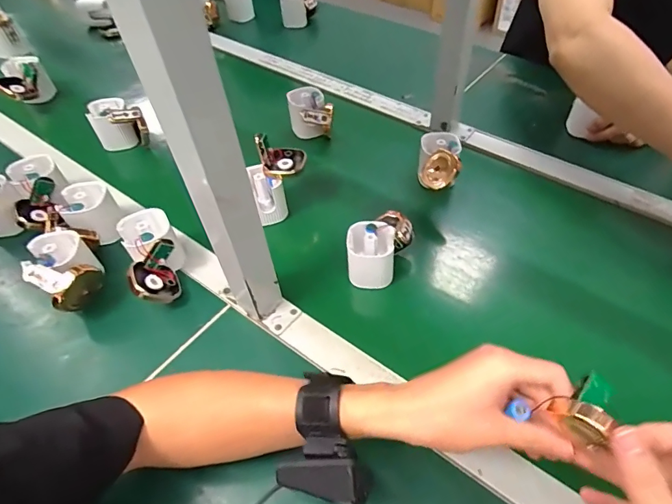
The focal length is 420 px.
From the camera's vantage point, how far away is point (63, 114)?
88.4cm

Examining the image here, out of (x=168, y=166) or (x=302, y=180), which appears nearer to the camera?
(x=302, y=180)

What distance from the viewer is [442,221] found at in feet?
1.98

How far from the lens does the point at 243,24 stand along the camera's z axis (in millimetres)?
1090

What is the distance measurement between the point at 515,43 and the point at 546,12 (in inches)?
18.30

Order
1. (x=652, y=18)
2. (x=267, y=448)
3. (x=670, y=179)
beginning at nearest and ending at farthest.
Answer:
1. (x=267, y=448)
2. (x=670, y=179)
3. (x=652, y=18)

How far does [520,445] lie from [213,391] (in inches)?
9.35

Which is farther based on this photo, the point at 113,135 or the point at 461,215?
the point at 113,135

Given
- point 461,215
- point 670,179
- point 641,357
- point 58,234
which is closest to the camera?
point 641,357

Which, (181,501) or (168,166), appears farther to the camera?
(168,166)

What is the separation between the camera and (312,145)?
0.74 metres

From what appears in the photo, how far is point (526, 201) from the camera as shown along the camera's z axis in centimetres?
57.6

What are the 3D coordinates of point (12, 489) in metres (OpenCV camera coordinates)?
(-0.184, 0.136, 0.259)

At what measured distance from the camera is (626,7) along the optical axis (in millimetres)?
736

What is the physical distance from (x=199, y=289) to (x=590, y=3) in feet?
2.08

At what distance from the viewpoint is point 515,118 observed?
79.5cm

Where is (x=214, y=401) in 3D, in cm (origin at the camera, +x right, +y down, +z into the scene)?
(-9.6, 12.0, 35.1)

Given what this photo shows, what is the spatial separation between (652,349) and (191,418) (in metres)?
0.50

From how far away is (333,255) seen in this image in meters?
0.61

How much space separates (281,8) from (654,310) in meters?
0.98

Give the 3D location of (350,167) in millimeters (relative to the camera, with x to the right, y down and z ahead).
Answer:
(28, -145, 733)

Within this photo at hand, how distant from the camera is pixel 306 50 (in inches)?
43.95

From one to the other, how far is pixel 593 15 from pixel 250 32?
81.8 cm
